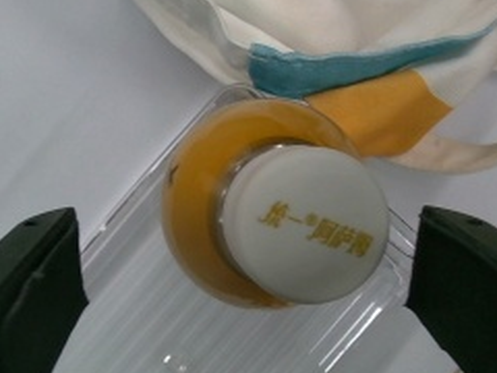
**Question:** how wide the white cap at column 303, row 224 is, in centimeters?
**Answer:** Close to 3.2cm.

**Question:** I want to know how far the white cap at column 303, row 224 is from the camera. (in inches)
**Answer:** Its depth is about 3.3in.

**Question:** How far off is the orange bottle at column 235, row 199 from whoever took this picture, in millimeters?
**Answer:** 85mm from the camera.

